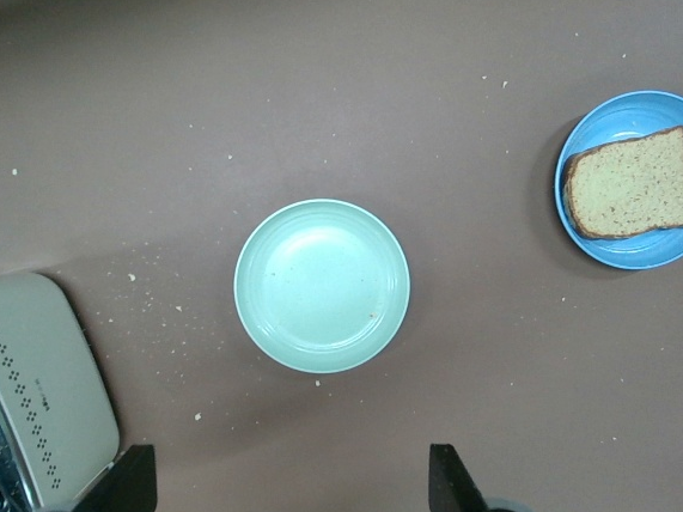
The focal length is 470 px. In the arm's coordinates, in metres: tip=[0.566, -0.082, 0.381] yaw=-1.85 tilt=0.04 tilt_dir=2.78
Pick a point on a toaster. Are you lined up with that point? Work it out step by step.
Toaster: at (25, 418)
Where the gripper would land: (315, 290)
Gap right in the image ≈ -0.253 m
Gap up in the image ≈ -0.085 m
Image right, in the arm's axes = (cos(yaw), sin(yaw)) = (cos(-1.85), sin(-1.85)) = (-0.276, -0.961)
Image up, in the arm's axes = (-sin(yaw), cos(yaw)) = (0.961, -0.276)
Move = gap right * image right + gap up * image up = -0.253 * (-0.276, -0.961) + (-0.085) * (0.961, -0.276) = (-0.012, 0.267) m
Target = tip + move = (0.566, -0.082) + (-0.012, 0.267) = (0.554, 0.185) m
Distance to move = sqrt((-0.012)^2 + 0.267^2) = 0.267 m
Lined up (within 0.02 m)? 0.267 >= 0.02, so no
